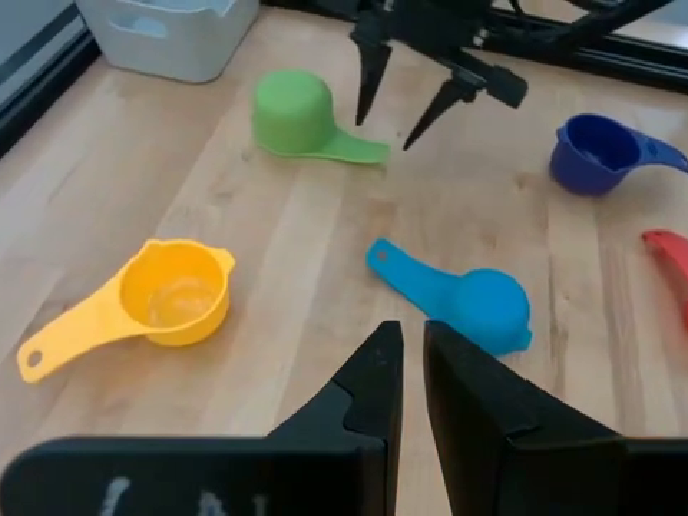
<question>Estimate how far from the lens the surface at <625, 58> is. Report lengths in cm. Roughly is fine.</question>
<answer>55</answer>
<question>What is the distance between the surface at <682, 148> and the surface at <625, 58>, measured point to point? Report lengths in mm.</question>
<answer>141</answer>
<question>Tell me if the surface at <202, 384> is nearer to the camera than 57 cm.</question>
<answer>yes</answer>
